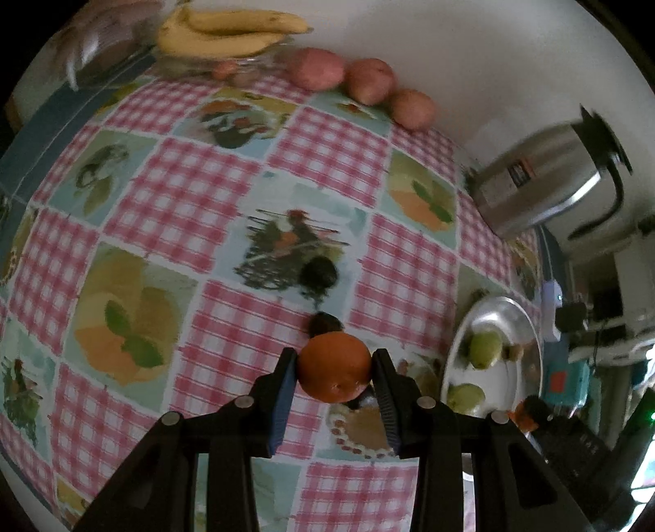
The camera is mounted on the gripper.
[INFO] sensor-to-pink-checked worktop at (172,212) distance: 18.4 centimeters
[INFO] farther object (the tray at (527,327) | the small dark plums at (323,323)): the tray
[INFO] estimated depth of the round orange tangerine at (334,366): 10.3 centimeters
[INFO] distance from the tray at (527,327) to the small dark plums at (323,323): 30.1 centimeters
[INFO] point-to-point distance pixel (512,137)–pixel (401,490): 56.4 centimeters
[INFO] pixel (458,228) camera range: 29.5 centimeters
